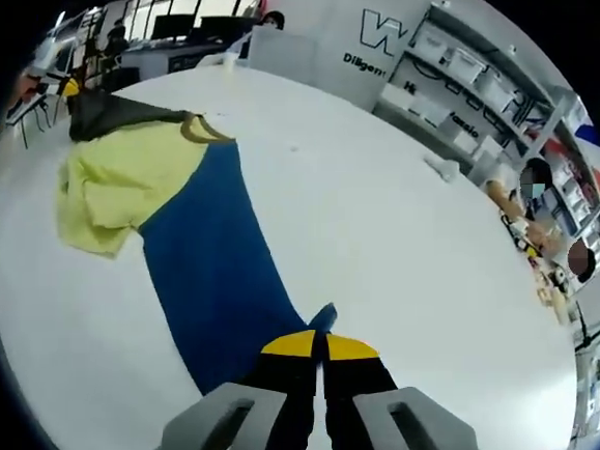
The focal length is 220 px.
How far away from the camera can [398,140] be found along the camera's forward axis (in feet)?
2.183

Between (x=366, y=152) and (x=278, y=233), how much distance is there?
347 mm

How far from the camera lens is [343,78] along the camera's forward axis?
6.685 ft

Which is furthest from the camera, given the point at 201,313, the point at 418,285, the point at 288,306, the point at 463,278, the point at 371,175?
the point at 371,175

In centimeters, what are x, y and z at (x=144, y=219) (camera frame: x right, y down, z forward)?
(-17.9, -0.8, 20.6)

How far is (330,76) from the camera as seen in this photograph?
207.3cm

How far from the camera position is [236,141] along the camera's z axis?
0.350 metres

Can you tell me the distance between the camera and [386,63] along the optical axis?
1.751 metres

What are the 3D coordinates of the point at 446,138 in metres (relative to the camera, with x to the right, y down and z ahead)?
(1.276, -0.788, 1.521)

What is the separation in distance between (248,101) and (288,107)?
11.4 cm

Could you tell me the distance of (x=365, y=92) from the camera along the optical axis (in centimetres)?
204.7

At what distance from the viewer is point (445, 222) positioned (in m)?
0.401

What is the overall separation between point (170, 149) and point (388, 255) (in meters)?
0.369

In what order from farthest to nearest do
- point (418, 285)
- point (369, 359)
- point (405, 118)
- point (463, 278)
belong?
point (405, 118) > point (463, 278) > point (418, 285) > point (369, 359)

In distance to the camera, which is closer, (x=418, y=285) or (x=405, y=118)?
(x=418, y=285)

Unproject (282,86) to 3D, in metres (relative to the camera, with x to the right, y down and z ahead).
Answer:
(-0.074, -0.517, 0.701)

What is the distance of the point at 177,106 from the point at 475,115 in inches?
104.95

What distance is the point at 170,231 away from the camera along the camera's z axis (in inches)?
8.08

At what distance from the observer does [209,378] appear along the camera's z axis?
0.133m

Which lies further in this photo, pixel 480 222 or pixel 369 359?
pixel 480 222

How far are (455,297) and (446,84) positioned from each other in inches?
96.25

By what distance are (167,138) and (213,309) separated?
0.307 meters
